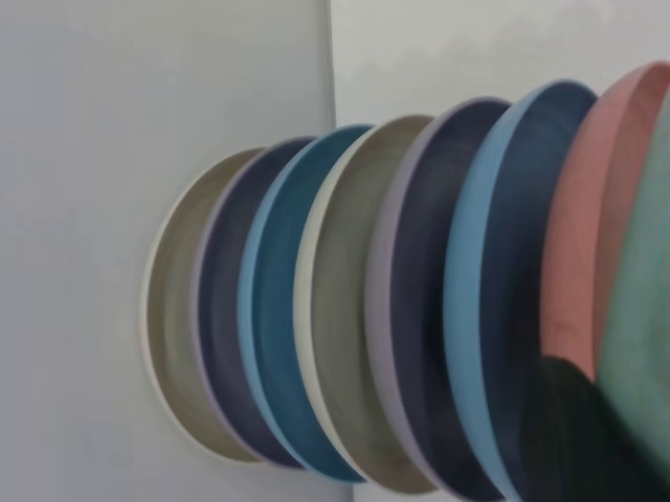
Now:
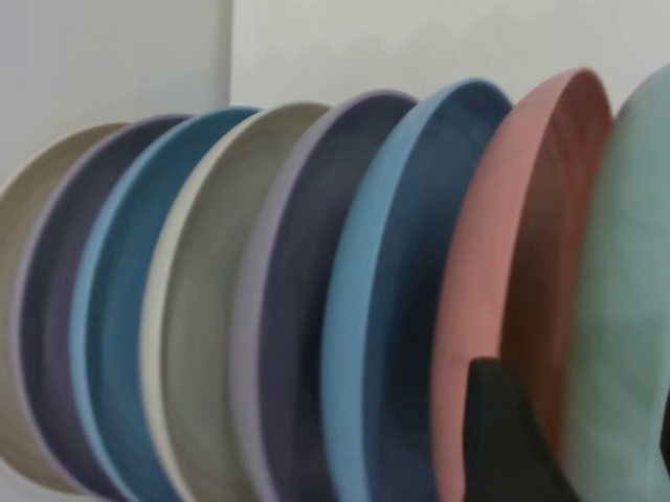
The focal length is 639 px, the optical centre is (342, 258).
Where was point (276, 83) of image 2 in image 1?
[376, 95]
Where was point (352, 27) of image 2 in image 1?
[441, 36]
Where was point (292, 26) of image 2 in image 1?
[386, 42]
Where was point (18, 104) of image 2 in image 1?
[169, 146]
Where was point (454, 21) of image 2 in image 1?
[538, 19]
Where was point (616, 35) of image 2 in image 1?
out of view
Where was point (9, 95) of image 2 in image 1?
[162, 140]
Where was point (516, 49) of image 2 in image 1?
[601, 38]
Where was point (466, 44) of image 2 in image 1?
[551, 39]
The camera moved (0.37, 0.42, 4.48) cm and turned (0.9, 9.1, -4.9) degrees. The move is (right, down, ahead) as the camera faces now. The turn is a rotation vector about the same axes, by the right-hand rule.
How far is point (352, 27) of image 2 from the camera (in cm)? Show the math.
Same point in image 1: (441, 36)
Lens distortion: small
With the camera's turn undone = (441, 36) rotated by (-0.9, -9.1, 4.9) degrees = (356, 55)
Disparity in y = 55 - 27 = 28 px
Pixels from centre = 55 - 258 = -203 px
Depth = (focal length * move down - pixels from centre * move ahead) / disparity = (639 * 0.42 - (-203) * 4.48) / 28 = (268.38 - (-909.44)) / 28 = 1177.82 / 28 = 42.1 cm
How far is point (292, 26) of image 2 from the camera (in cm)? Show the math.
Same point in image 1: (386, 42)
Lens distortion: small
With the camera's turn undone = (386, 42) rotated by (-0.9, -9.1, 4.9) degrees = (302, 53)
Disparity in y = 53 - 26 = 27 px
Pixels from centre = 53 - 258 = -205 px
Depth = (focal length * move down - pixels from centre * move ahead) / disparity = (639 * 0.42 - (-205) * 4.48) / 27 = (268.38 - (-918.4)) / 27 = 1186.78 / 27 = 44.0 cm
